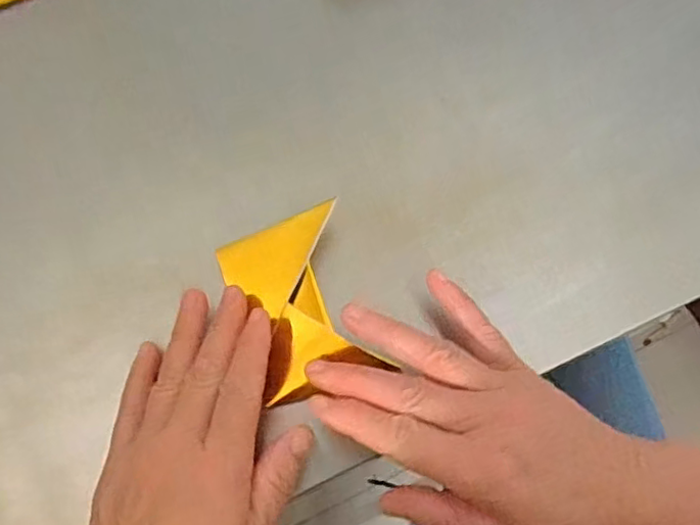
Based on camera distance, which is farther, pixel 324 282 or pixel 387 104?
pixel 387 104

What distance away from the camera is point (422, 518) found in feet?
0.980

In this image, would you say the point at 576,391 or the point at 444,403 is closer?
the point at 444,403

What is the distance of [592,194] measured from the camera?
38.6cm

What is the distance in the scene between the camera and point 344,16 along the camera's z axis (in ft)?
1.474

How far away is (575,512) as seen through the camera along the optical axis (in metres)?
0.278

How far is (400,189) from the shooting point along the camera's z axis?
1.282ft

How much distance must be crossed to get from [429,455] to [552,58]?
0.905 feet

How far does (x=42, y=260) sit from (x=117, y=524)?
6.92 inches

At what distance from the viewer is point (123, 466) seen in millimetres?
298

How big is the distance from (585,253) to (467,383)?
0.406 feet

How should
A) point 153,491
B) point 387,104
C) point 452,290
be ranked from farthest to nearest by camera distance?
1. point 387,104
2. point 452,290
3. point 153,491

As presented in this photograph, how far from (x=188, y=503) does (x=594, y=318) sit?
9.25 inches

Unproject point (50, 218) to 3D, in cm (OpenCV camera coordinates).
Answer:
(-18.8, -2.8, 39.4)

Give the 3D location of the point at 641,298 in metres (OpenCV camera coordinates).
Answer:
(0.166, 0.021, 0.358)

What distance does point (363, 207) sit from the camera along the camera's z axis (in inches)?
15.23

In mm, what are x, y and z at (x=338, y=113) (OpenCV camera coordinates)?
(-7, -99, 417)

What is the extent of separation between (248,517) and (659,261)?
0.266 metres

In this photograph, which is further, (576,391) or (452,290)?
(576,391)

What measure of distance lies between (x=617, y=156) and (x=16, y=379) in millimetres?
376

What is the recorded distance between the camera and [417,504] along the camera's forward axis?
0.988ft

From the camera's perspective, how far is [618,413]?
465mm

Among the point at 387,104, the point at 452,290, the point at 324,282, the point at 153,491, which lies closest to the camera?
the point at 153,491
